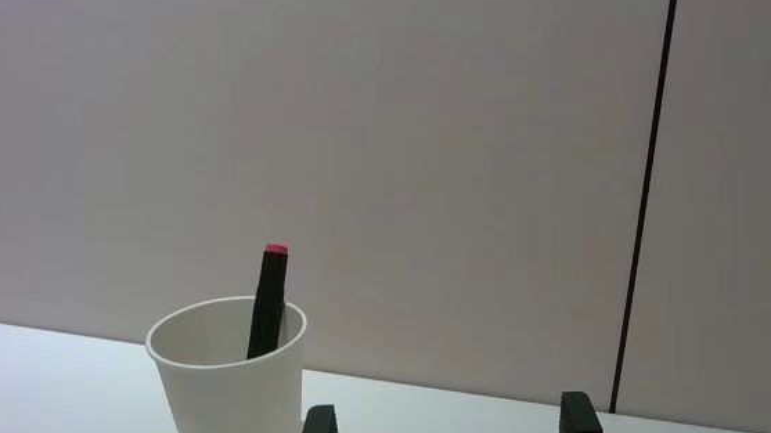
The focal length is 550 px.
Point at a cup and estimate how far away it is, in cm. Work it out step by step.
Location: (227, 406)
Endpoints: (174, 425), (301, 380)
Apparent span = sqrt((301 - 174)^2 + (425 - 380)^2) = 135 px
Actual span: about 7.5 cm
Distance = focal length * actual span / apparent span = 550 * 7.5 / 135 = 30.6 cm
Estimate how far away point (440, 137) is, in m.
0.396
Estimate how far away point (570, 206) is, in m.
0.394
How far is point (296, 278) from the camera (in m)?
0.467
